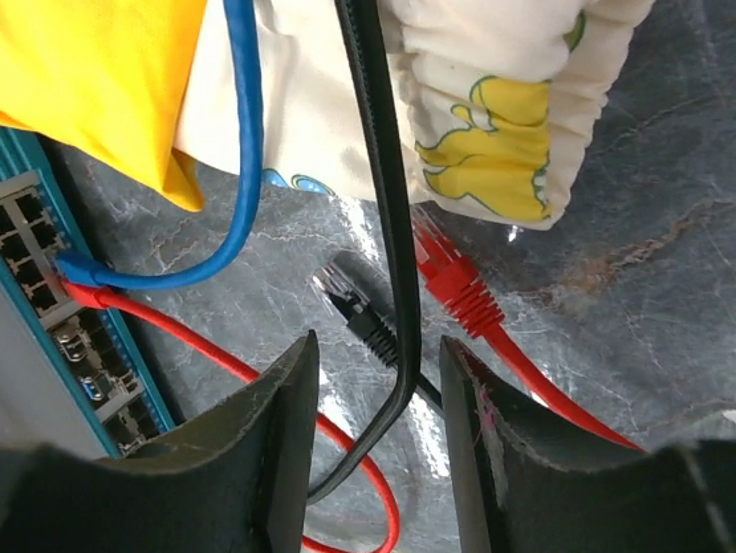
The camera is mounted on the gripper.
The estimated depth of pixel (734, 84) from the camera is 0.099 m.
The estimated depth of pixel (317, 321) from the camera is 0.215 m.
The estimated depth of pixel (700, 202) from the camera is 0.114 m.
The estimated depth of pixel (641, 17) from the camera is 0.092 m.
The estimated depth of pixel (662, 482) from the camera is 0.037 m.
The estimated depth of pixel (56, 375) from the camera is 0.271 m.
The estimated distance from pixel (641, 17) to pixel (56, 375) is 0.294 m.
